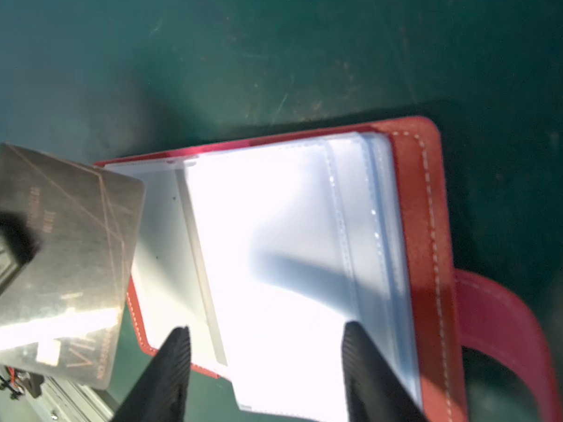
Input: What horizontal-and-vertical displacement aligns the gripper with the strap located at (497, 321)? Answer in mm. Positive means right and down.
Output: (+57, -20)
